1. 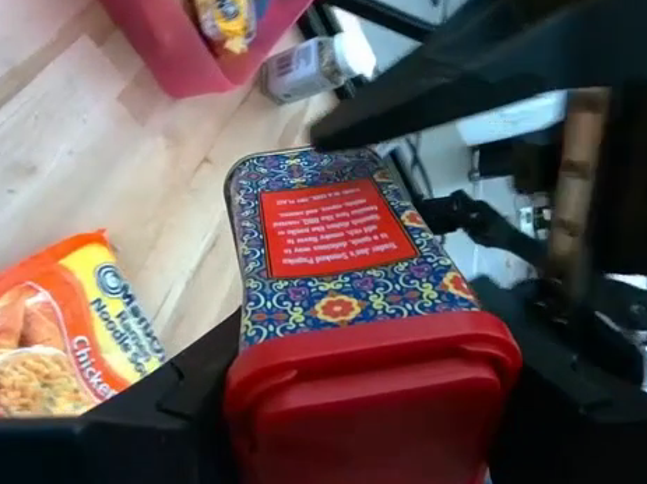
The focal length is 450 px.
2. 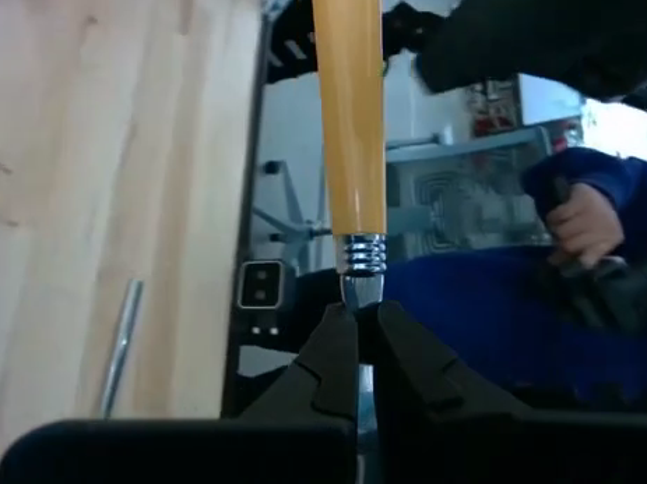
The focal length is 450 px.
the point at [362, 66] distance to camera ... 11 centimetres
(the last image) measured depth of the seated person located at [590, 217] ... 50 centimetres
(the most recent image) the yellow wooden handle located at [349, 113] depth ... 10 centimetres
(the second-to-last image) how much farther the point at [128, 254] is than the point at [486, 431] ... 26 centimetres
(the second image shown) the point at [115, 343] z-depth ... 30 centimetres
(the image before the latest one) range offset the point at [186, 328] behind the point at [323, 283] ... 29 centimetres
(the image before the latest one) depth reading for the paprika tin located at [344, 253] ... 9 centimetres
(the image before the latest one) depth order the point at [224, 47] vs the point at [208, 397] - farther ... the point at [224, 47]
